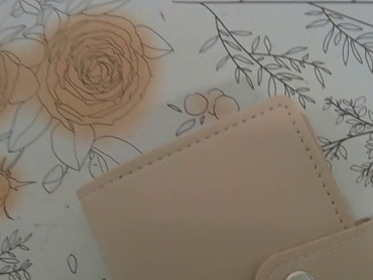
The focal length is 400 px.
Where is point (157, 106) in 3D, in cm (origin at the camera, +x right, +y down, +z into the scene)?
(-1.0, -1.2, 14.2)

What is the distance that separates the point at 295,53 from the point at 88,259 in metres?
0.102

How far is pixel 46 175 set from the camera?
0.140 meters

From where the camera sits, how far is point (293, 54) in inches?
5.58

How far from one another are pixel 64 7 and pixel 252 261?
111 millimetres

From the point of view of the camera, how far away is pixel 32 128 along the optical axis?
14.3cm

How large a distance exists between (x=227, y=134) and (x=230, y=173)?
1.1 cm

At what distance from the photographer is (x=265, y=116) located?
114 millimetres

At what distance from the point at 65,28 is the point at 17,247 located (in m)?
0.079

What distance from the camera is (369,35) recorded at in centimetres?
14.1

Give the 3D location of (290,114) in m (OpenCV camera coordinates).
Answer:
(0.030, -0.007, 0.114)

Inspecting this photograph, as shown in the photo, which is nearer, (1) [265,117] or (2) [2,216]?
(1) [265,117]

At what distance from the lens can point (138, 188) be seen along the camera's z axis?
0.111 m

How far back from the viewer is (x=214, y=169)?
0.111 meters

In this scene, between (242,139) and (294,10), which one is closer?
(242,139)

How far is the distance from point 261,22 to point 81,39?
0.213 feet

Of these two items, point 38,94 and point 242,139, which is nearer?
point 242,139

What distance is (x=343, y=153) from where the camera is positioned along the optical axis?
0.135m

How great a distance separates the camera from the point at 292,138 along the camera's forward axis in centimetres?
11.2

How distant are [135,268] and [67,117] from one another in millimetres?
62

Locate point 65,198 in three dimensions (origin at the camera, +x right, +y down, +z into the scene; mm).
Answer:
(-42, 20, 138)
